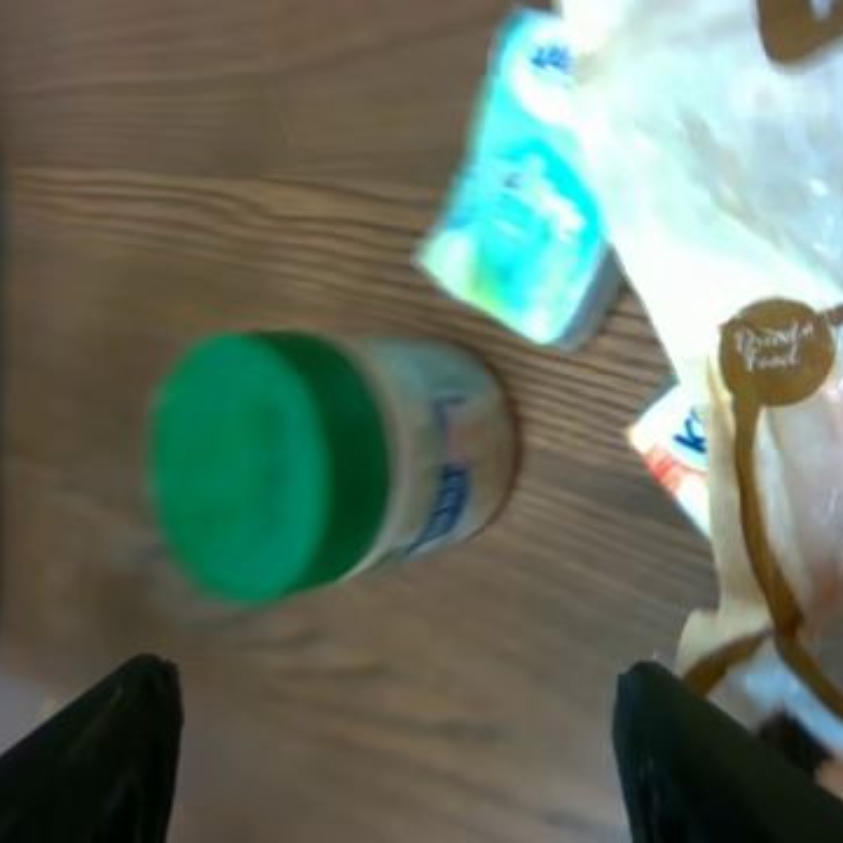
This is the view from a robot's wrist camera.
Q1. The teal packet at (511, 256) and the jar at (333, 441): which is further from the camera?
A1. The teal packet

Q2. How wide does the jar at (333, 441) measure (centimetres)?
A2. 5.7 centimetres

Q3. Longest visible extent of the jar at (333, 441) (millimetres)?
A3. 99 millimetres

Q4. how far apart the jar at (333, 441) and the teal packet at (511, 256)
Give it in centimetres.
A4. 7.0 centimetres

